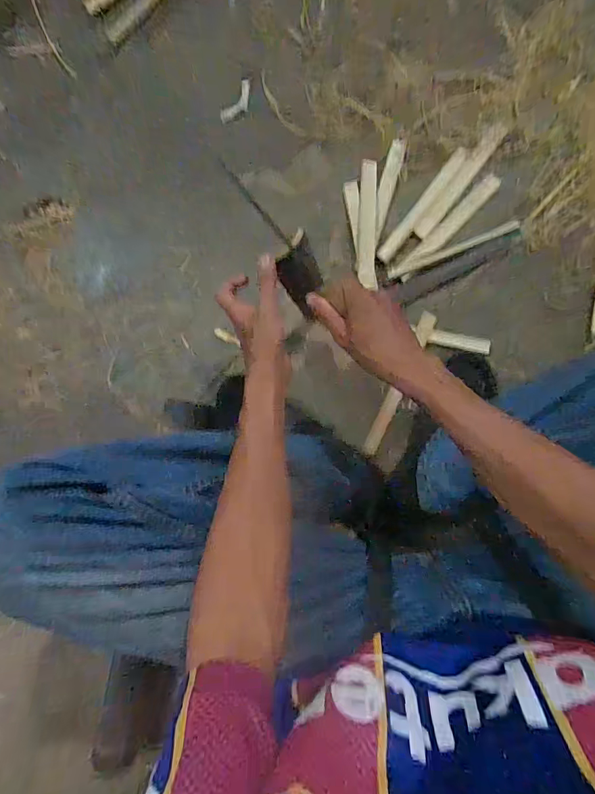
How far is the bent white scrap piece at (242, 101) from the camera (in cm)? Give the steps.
Edges: (250, 80), (221, 122)
Physical span ≈ 8.5 cm
Span in the image = √((250 − 221)² + (122 − 80)²) = 51 px
Focal length ≈ 410 px
Distance = focal length × physical span ÷ span in the image = 410 × 8.5 ÷ 51 = 68.3 cm
